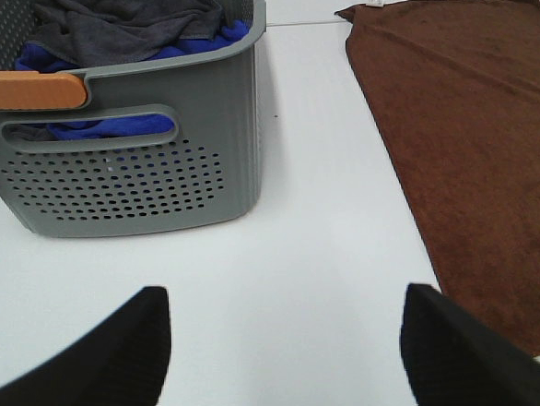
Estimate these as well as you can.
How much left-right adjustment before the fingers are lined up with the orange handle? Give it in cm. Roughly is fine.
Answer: The left/right gap between the gripper fingers and the orange handle measures 17 cm left.
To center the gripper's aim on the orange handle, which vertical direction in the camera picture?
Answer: Pointing the TCP at the orange handle means moving it in the image up.
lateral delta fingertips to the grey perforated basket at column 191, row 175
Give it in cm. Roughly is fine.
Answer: Seen from the wrist camera, the grey perforated basket is offset from the fingertips by 8 cm left.
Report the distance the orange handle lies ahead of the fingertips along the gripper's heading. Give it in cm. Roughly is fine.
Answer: The orange handle lies ahead of the gripper tips, along the gripper axis, by 20 cm.
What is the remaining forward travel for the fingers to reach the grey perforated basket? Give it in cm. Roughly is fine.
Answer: For the fingertips to be even with the grey perforated basket, the arm must advance 27 cm.
